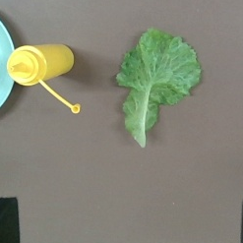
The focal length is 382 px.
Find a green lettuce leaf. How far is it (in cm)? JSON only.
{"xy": [156, 74], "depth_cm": 57.1}
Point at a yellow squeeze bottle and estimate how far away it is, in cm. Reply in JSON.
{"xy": [43, 64], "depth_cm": 45.4}
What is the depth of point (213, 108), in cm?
59.3
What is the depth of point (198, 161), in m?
0.602
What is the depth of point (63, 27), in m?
0.587
